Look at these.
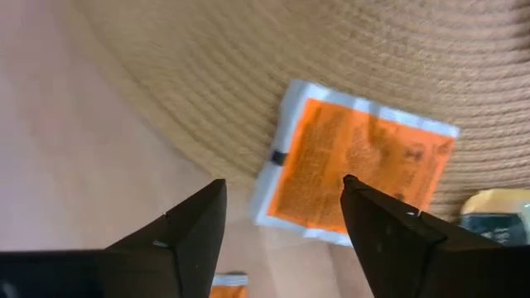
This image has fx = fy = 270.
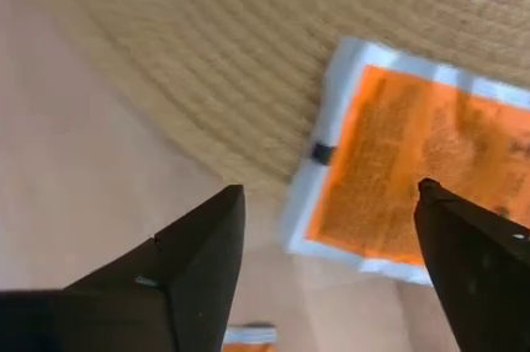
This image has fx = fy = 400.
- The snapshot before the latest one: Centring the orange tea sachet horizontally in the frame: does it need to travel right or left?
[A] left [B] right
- [A]
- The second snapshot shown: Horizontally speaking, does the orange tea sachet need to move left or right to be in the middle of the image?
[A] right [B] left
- [B]
